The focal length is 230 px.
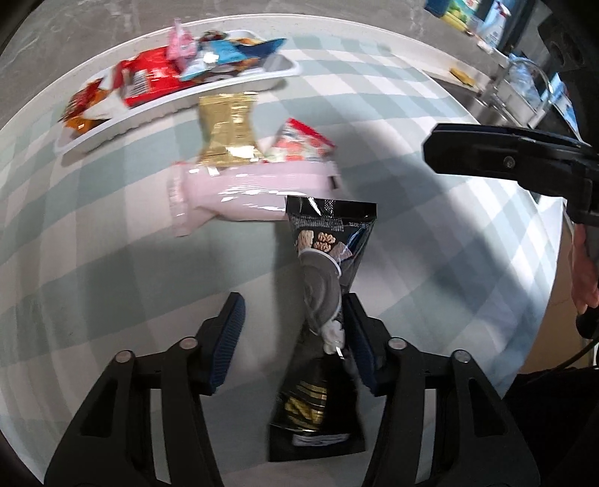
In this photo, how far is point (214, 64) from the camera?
0.17 metres

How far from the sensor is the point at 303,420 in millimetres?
71

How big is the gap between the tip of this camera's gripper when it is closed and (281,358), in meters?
0.03

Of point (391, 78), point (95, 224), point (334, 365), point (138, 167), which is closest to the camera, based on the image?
point (334, 365)

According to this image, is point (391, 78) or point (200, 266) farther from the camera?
point (391, 78)

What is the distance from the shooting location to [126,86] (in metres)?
0.15

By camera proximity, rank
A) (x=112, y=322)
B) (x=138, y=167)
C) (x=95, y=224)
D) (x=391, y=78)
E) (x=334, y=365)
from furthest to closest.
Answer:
(x=391, y=78), (x=138, y=167), (x=95, y=224), (x=112, y=322), (x=334, y=365)

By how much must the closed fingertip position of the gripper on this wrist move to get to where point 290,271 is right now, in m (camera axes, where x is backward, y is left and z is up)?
(-0.006, 0.001, 0.017)

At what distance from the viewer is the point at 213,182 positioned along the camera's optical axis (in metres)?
0.12

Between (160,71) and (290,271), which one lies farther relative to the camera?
(160,71)

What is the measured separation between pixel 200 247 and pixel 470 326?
8.07 inches

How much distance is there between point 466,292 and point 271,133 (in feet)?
0.69

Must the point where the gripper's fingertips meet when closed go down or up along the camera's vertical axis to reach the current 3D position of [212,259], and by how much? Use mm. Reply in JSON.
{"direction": "up", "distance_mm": 25}

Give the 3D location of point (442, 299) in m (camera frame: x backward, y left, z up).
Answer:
(-0.143, -0.110, -0.042)

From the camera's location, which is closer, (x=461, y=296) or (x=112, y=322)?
(x=112, y=322)

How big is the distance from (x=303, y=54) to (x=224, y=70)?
168 mm

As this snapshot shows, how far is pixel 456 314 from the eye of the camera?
138 mm

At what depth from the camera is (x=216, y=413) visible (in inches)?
3.77

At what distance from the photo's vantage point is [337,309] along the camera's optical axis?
9.3 centimetres

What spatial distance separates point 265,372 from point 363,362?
0.06 meters

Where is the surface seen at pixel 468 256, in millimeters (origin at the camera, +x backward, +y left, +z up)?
(-163, -155, -13)

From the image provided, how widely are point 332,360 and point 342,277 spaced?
0.04 meters

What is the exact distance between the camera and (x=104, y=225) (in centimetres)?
12.8

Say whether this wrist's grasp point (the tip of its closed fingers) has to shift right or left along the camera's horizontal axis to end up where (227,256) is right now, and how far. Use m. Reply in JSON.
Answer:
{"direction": "left", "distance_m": 0.039}

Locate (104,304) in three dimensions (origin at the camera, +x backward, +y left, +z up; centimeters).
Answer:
(-10.8, 11.9, -3.9)

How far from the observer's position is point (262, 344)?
0.12m

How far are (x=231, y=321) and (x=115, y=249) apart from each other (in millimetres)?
101
